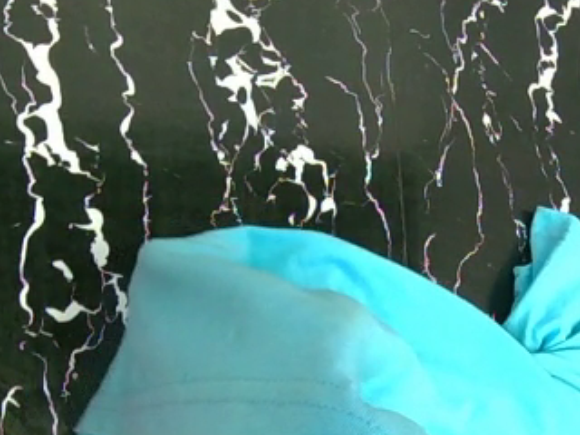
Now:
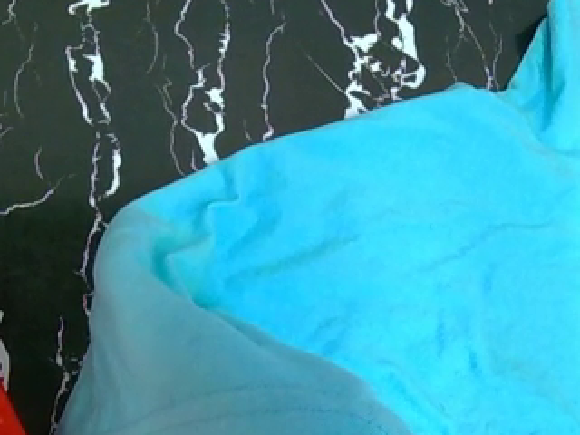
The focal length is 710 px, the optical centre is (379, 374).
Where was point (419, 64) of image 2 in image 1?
out of view
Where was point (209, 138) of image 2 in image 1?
[42, 50]
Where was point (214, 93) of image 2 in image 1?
out of view
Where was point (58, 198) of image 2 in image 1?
out of view
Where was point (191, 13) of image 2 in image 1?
out of view
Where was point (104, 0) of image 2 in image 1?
out of view
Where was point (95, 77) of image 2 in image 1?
out of view
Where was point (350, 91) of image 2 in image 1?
out of view
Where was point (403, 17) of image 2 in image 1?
out of view
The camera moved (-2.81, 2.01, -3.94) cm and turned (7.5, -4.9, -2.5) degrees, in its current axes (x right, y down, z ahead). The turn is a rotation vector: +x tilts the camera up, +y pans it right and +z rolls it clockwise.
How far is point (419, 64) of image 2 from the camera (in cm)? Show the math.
Match in image 1: out of view, so can't triangulate
Depth ≈ 46.8 cm
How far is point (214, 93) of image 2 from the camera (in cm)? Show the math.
Match in image 1: out of view, so can't triangulate
Depth ≈ 41.1 cm
